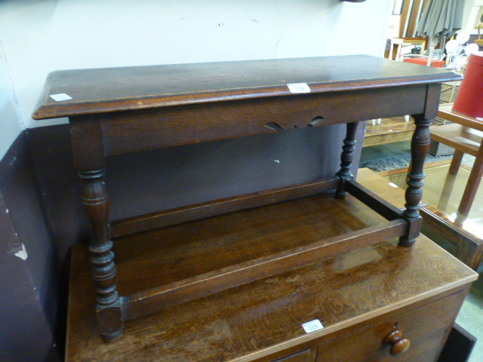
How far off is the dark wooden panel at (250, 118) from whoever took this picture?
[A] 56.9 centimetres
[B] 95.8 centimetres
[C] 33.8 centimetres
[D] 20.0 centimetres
B
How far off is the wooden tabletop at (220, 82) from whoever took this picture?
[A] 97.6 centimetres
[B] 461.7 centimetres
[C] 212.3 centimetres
A
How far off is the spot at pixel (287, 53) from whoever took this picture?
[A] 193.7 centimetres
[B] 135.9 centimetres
B
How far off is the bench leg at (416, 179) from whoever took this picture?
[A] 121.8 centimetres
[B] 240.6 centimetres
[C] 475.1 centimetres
A
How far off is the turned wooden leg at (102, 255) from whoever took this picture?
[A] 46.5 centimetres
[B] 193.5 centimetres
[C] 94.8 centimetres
C
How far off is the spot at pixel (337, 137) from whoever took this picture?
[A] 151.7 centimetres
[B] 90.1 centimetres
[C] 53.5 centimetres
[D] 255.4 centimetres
A
